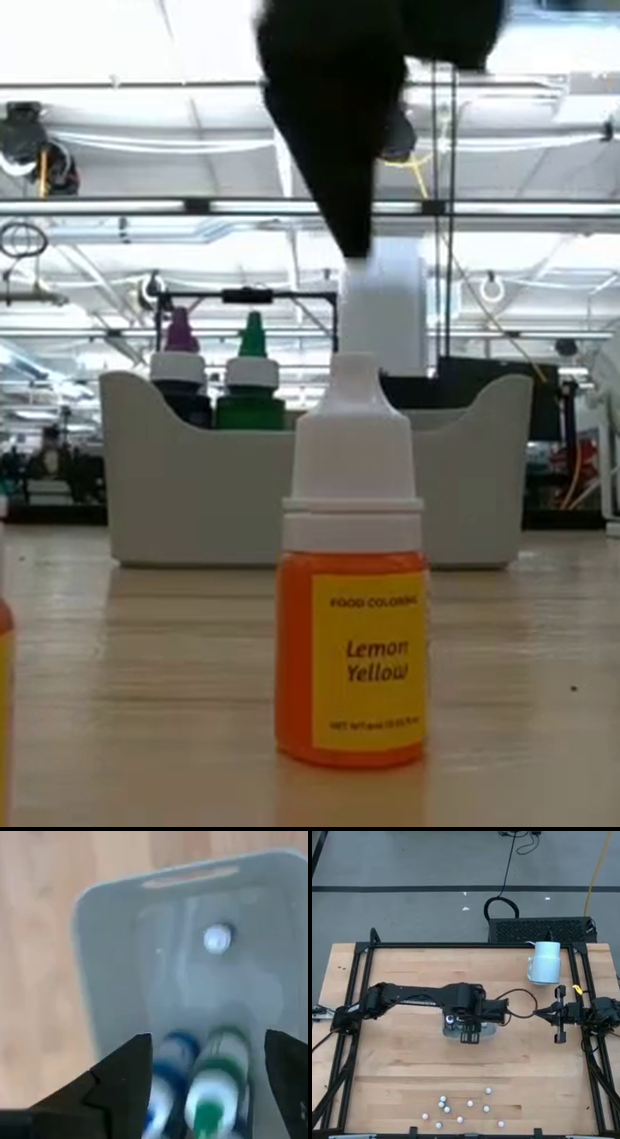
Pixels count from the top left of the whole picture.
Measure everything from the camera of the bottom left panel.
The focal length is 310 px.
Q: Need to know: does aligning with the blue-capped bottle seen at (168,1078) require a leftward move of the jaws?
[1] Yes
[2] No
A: [1]
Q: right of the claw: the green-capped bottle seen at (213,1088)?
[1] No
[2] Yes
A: [2]
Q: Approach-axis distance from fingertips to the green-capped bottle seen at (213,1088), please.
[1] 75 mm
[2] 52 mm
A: [2]
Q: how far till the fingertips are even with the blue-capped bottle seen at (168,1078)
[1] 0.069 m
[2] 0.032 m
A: [1]
